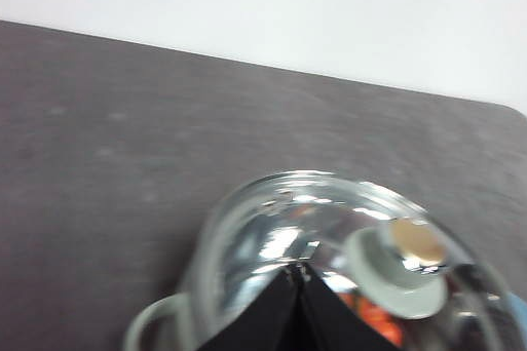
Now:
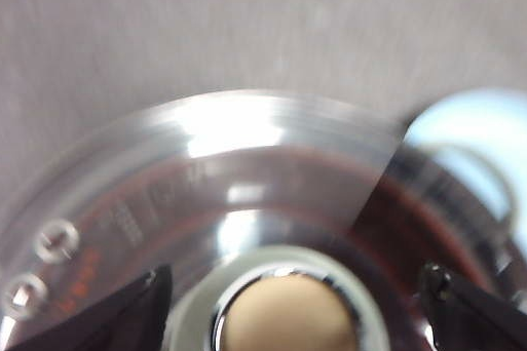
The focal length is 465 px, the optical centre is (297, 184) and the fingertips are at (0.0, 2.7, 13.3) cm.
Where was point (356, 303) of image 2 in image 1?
[446, 246]
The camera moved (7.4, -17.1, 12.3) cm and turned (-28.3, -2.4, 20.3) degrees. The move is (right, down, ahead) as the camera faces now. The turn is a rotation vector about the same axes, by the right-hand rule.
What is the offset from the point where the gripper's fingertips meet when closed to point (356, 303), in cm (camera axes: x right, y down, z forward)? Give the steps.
Match in image 1: (446, 246)
Lens distortion: small
Corrected for the turn = (446, 246) rotated by (28.3, 2.4, -20.3) degrees = (452, -56)
Parallax in y = -56 - 303 = -359 px
Pixels from centre = -56 - 184 = -240 px
Depth = (focal length × move down - pixels from centre × move ahead) / parallax = (465 × (-17.1) - (-240) × 12.3) / (-359) = (-7951.5 - (-2952)) / (-359) = -4999.5 / (-359) = 13.9 cm
Right of the camera = (x - centre x) × depth / focal length = (356 - 297) × 13.9 / 465 = 1.8 cm
Down from the camera = (y - centre y) × depth / focal length = (303 - 184) × 13.9 / 465 = 3.6 cm
From the fingertips = (right, down, depth) - fingertips = (1.8, 3.6, 13.9) - (0.0, 2.7, 13.3) = (1.8, 0.9, 0.6) cm
Between the fingers? maybe
